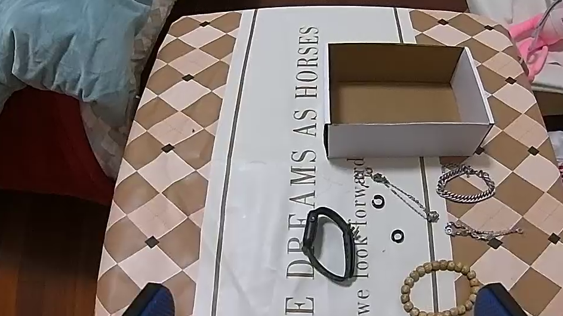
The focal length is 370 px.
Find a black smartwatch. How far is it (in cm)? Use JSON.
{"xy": [330, 214], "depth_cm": 38.6}
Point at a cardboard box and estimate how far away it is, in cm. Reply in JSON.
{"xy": [393, 98], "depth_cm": 46.5}
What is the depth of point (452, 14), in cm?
54.9
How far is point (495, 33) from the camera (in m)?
0.531
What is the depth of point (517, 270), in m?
0.362
